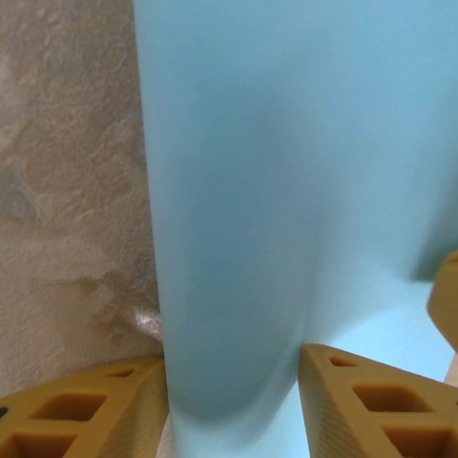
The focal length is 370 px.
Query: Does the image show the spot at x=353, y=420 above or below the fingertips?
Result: below
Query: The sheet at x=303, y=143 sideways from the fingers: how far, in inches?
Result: 0.6 to the right
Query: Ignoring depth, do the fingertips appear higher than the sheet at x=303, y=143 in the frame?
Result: no
